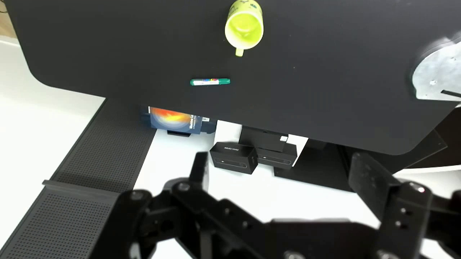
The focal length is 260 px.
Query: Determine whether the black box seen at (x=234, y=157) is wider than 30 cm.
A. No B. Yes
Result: A.
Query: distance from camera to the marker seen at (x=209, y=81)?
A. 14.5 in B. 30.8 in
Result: B.
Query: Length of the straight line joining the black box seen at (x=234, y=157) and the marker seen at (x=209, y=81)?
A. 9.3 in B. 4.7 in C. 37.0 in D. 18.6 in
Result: D.
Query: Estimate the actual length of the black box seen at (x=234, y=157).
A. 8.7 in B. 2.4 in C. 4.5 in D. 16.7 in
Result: A.
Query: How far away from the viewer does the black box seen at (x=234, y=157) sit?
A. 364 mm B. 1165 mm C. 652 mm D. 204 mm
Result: B.
